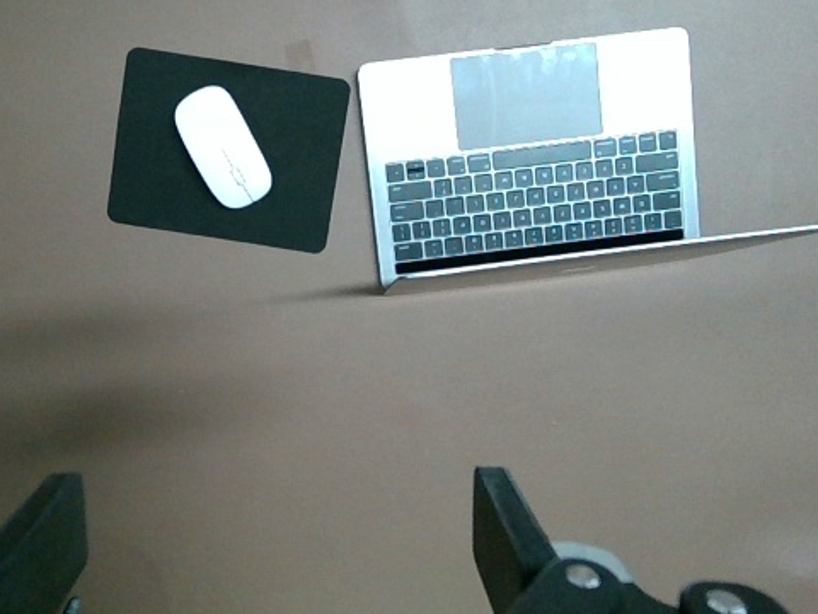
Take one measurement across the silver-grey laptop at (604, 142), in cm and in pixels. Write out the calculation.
Real span ≈ 21.2 cm
Edge pixels: (593, 38), (619, 265)
Span in the image = sqrt((619 - 593)^2 + (265 - 38)^2) = 228 px
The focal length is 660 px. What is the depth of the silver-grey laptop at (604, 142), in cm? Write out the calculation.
Distance = focal length * real span / span in the image = 660 * 21.2 / 228 = 61.4 cm
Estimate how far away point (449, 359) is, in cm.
63.4
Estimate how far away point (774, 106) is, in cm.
60.9
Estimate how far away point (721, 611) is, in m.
0.093
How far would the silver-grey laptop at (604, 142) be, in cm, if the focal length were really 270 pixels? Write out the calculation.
Distance = focal length * real span / span in the image = 270 * 21.2 / 228 = 25.1 cm
